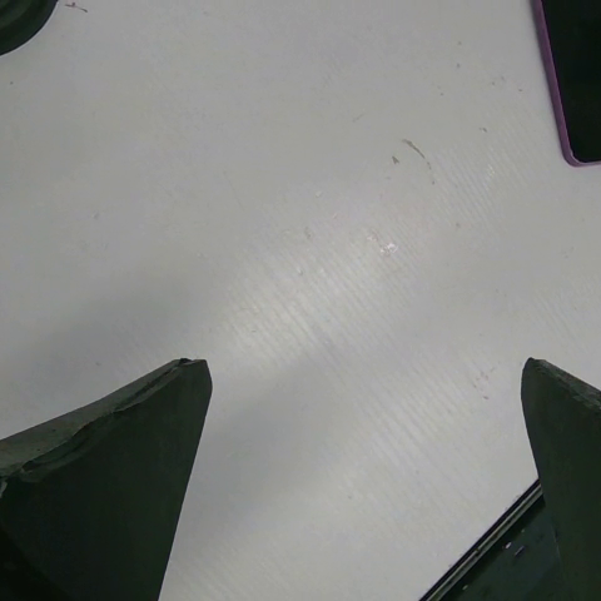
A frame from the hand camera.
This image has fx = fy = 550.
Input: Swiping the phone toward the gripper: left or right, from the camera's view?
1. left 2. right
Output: 1.
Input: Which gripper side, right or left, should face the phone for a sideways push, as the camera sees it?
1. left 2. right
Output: 2.
